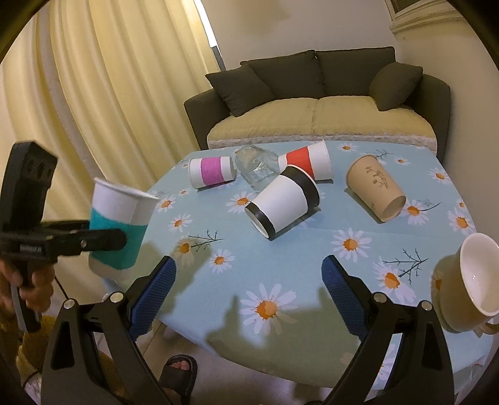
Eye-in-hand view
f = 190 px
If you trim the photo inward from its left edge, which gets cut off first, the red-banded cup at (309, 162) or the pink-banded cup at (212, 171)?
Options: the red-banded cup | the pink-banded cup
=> the pink-banded cup
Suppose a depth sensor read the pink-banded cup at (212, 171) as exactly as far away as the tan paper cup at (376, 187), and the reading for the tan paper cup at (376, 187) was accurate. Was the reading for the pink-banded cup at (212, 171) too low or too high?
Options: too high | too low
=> too low
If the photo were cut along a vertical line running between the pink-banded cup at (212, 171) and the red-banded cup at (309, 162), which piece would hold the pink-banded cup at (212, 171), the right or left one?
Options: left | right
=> left
